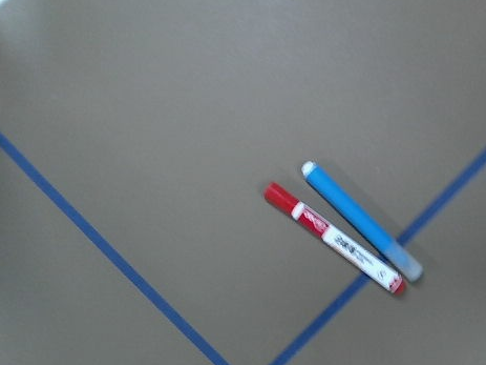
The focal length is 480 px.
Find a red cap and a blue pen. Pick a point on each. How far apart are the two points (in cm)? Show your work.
Red cap: at (277, 196), depth ≈ 42.2 cm
Blue pen: at (317, 177), depth ≈ 41.8 cm
Difference in the image plane ≈ 3.8 cm
Depth difference = 42.2 - 41.8 = 0.4 cm
Distance = sqrt(difference in the image plane^2 + depth difference^2) = sqrt(3.8^2 + 0.4^2) = 3.8 cm
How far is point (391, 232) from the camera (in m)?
0.425
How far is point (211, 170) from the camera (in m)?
0.436
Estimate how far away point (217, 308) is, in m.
0.440
